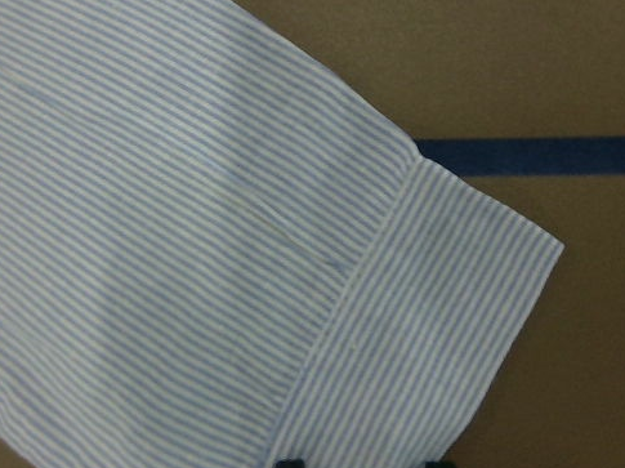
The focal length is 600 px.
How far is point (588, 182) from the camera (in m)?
0.155
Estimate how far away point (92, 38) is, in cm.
17.2
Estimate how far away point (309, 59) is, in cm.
16.4
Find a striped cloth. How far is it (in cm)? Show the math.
Position in the image: (187, 268)
Edges: (4, 439), (260, 21)
Size in pixels = √((260 − 4)² + (439 − 21)²) = 490 px
True size ≈ 13.6 cm
Depth = focal length × true size / size in pixels = 600 × 13.6 / 490 = 16.7 cm
